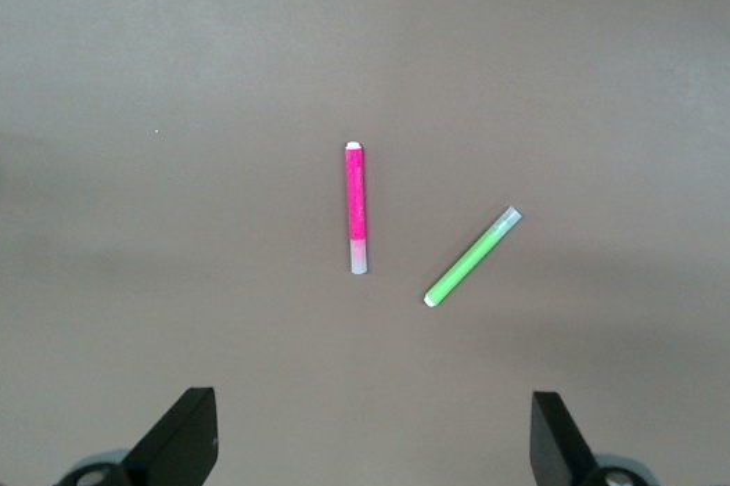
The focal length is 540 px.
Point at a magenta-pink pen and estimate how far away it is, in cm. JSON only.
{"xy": [353, 159], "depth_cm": 52.5}
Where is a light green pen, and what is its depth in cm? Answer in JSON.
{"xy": [489, 238], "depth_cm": 54.3}
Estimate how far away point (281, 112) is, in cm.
53.0
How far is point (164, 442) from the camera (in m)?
0.12
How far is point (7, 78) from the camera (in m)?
0.52
